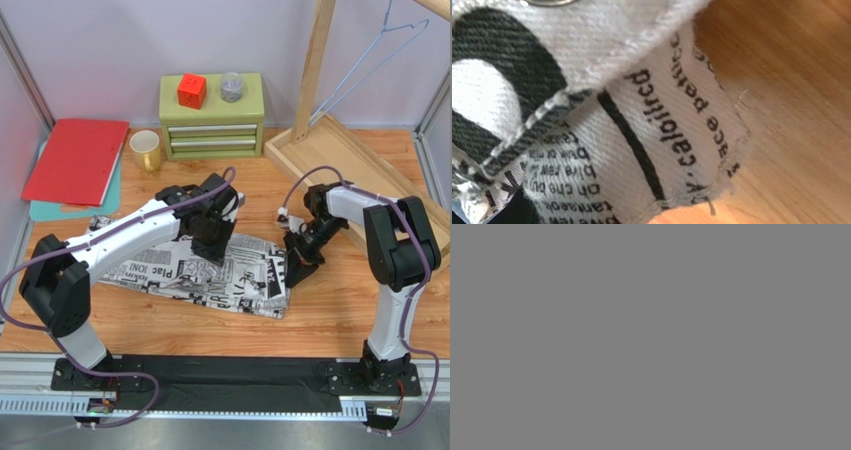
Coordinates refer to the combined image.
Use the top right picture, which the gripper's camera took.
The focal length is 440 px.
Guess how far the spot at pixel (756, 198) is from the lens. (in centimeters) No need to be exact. The spot at pixel (756, 198) sits 14 cm from the camera.
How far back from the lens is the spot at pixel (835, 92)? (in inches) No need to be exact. From the lens, the spot at pixel (835, 92) is about 4 in away.
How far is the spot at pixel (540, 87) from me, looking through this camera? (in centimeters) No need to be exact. Along the camera's viewing axis, the spot at pixel (540, 87) is 6 cm out.
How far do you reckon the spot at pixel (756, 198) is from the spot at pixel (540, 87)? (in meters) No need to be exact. The real-world distance between the spot at pixel (756, 198) and the spot at pixel (540, 87) is approximately 0.09 m.
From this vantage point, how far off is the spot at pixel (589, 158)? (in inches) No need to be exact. From the lens, the spot at pixel (589, 158) is about 3 in away.
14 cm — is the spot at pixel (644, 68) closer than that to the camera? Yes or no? Yes.
